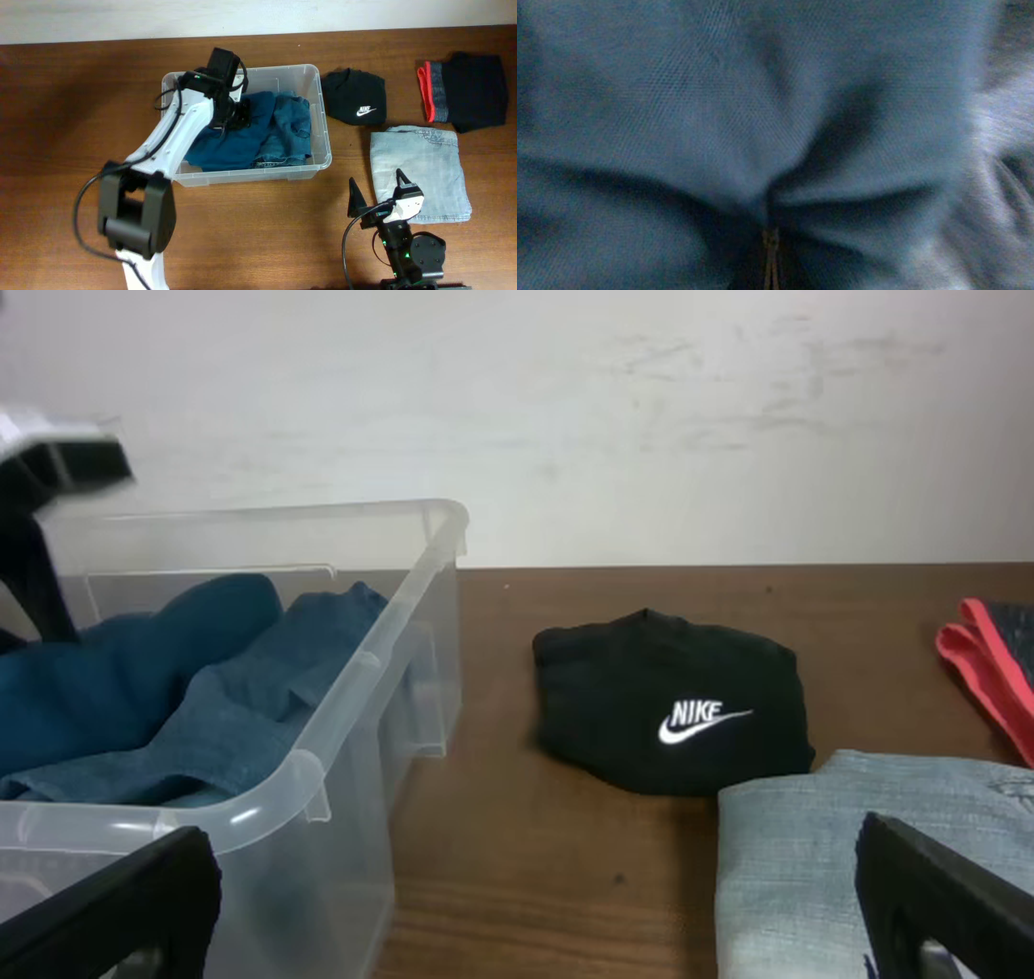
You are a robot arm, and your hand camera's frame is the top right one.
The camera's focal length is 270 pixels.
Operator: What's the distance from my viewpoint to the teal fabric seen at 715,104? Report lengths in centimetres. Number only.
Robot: 8
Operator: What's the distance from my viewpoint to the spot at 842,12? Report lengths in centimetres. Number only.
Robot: 7
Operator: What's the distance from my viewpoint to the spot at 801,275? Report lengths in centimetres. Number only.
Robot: 6
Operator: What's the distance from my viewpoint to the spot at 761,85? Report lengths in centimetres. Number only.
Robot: 8
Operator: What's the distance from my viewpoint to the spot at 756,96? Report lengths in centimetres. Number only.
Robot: 8
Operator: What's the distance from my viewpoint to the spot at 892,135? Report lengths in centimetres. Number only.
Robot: 8
